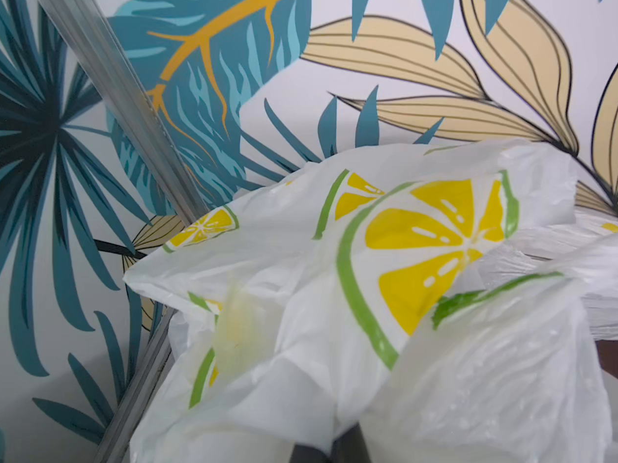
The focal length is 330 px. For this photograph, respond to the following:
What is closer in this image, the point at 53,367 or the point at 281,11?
the point at 281,11

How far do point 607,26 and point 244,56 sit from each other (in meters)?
0.342

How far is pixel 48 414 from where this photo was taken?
1.287 feet

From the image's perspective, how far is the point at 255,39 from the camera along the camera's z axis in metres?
0.339

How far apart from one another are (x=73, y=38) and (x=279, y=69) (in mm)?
216

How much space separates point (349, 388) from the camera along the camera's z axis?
0.093 metres

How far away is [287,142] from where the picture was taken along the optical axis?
43.5cm

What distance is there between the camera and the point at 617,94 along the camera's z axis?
0.297 m

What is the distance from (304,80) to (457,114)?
17.3cm

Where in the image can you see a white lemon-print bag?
(419, 242)

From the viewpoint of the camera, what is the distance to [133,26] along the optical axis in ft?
1.185

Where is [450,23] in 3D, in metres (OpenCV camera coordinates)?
(0.130, -0.180, 0.285)

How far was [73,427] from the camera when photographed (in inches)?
16.81

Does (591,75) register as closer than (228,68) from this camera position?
Yes

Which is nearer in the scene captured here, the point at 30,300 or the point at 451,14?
the point at 451,14

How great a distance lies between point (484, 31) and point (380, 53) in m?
0.096

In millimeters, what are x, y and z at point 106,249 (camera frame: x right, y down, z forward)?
(-257, 19, 441)

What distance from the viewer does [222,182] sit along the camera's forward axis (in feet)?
1.733
